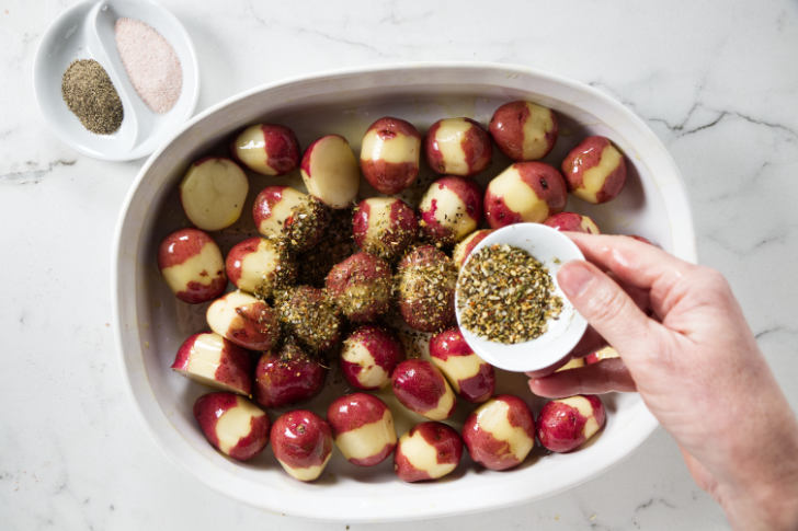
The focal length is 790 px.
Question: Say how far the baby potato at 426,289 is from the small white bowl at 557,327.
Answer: 7.3 cm.

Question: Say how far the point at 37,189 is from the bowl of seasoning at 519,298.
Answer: 30.7 cm.

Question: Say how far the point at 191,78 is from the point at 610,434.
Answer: 32.5 cm.

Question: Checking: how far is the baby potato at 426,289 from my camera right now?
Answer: 43.1 cm.

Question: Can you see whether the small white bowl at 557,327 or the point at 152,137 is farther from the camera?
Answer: The point at 152,137.

